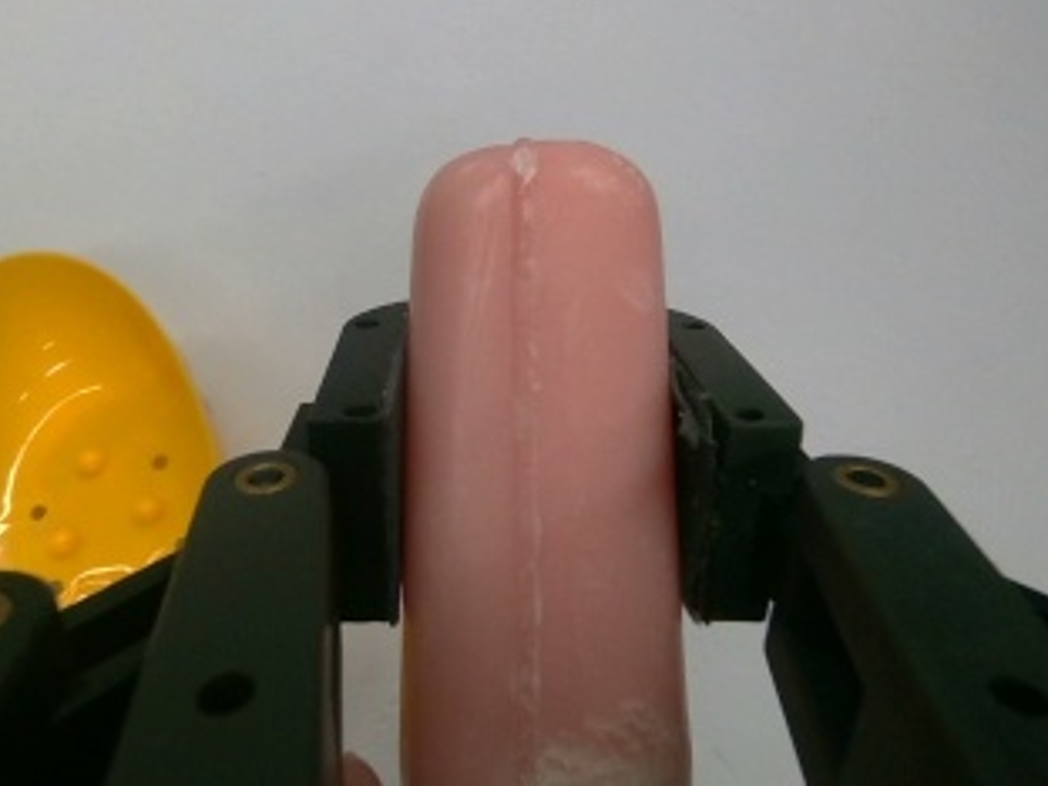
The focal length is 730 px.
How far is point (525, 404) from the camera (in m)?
0.081
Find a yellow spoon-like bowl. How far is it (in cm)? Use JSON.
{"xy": [45, 455], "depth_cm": 18.7}
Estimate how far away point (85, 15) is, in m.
0.282
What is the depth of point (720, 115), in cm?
28.8
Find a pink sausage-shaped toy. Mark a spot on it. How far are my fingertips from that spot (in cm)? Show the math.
Where the fingertips would meet: at (509, 351), depth ≈ 10.8 cm
Pink sausage-shaped toy: at (542, 660), depth ≈ 7.3 cm
Ahead = object depth - fingertip depth = 7.3 - 10.8 = -3.5 cm
Right of the fingertips ≈ 0.2 cm
Down from the fingertips ≈ 3.3 cm
Distance = sqrt(ahead^2 + right^2 + down^2) = sqrt((-3.5)^2 + 0.2^2 + 3.3^2) = 4.8 cm
